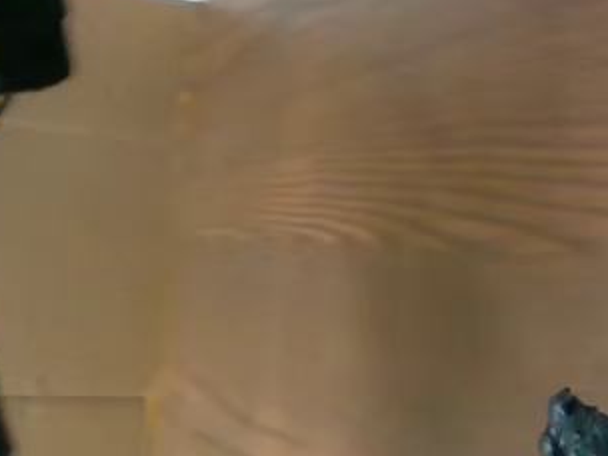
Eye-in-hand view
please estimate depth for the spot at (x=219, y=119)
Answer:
83.7 cm
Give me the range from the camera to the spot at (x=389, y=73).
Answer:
53.4 cm
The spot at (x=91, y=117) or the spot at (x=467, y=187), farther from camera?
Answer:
the spot at (x=91, y=117)
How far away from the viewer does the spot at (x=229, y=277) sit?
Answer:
76.2 cm
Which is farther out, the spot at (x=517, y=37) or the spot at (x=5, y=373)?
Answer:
the spot at (x=5, y=373)
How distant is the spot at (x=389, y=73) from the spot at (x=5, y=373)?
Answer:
67.2 cm
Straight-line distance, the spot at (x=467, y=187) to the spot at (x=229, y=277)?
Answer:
37.9 cm
